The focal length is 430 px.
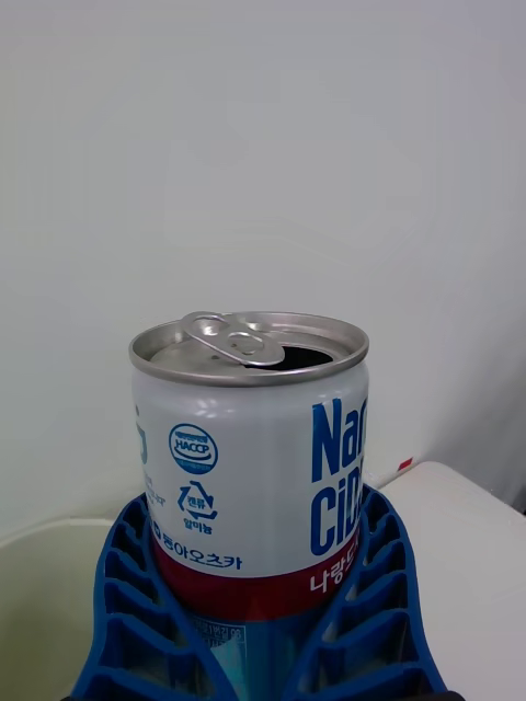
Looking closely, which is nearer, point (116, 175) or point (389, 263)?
point (116, 175)

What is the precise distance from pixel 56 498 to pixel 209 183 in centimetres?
29.3

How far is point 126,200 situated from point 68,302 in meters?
0.083

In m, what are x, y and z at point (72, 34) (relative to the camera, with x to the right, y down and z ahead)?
(-0.108, -0.182, 0.244)

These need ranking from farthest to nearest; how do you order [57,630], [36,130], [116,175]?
[57,630]
[116,175]
[36,130]

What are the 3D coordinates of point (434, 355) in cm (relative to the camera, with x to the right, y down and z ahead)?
(26.7, 0.4, 66.1)

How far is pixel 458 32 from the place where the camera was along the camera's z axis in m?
0.416

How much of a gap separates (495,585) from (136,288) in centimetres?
64.8

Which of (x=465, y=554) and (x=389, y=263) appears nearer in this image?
(x=389, y=263)

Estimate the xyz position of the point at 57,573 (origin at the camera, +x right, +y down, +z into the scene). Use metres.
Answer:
(-0.180, 0.194, 0.376)

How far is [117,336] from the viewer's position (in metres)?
0.338

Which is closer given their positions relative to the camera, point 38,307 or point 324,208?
point 38,307

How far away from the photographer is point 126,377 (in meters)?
0.359

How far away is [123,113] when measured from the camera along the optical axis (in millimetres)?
276

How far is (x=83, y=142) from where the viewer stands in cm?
27.0

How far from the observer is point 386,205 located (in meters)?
0.457

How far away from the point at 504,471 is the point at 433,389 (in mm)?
639

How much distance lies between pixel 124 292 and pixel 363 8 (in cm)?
30.0

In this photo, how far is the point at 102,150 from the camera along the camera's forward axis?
27.8 centimetres

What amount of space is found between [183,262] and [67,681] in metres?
0.408

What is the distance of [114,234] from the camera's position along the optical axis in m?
0.304

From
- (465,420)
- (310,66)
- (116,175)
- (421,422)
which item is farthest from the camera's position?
(465,420)

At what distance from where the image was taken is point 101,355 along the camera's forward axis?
0.337 metres
